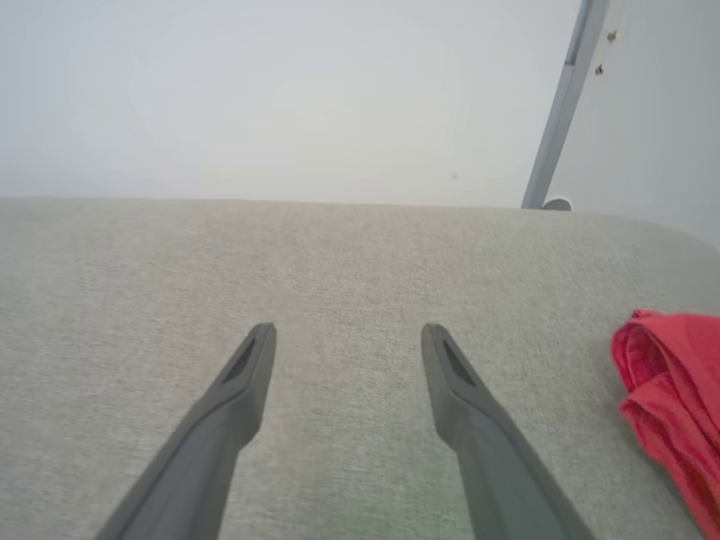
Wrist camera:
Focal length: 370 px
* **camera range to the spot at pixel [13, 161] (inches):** 21.6
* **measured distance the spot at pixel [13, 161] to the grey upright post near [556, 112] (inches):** 31.7
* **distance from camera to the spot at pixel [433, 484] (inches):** 6.2
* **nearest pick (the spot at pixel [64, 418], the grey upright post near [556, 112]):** spot at pixel [64, 418]
